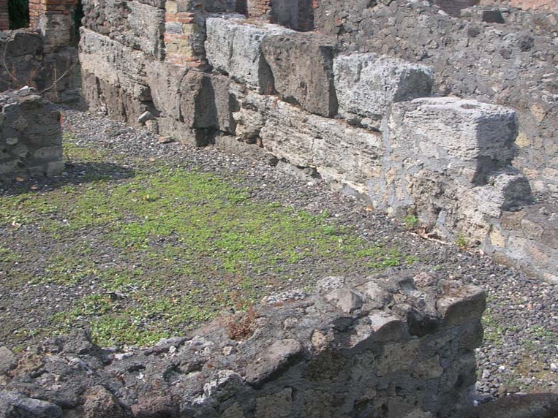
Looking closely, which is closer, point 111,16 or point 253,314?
point 253,314

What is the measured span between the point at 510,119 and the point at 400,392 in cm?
275

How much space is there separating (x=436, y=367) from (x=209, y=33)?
18.1 ft

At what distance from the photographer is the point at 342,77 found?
6.33 metres

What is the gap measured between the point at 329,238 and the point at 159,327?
5.52 feet

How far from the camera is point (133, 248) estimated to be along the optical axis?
5392 millimetres

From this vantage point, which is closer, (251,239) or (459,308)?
(459,308)

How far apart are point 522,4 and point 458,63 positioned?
39.0 ft

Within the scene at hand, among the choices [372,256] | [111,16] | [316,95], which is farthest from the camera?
[111,16]

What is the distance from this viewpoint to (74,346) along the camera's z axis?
9.90 feet

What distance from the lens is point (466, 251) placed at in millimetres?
5397

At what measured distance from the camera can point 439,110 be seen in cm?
547

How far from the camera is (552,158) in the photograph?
7.28 metres

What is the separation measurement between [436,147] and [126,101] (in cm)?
480

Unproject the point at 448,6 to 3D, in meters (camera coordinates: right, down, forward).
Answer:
(3.61, -4.31, 16.31)

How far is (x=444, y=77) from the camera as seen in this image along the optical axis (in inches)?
341

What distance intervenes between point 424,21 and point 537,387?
6.26 metres

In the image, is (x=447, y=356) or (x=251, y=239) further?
(x=251, y=239)

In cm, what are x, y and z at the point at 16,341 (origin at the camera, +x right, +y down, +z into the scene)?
(-139, 70, 412)

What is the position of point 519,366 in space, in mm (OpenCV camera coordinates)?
(1269, 831, 4117)

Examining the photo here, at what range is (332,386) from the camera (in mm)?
2969

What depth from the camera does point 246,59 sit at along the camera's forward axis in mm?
7407

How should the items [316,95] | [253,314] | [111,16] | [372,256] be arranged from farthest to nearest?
[111,16]
[316,95]
[372,256]
[253,314]
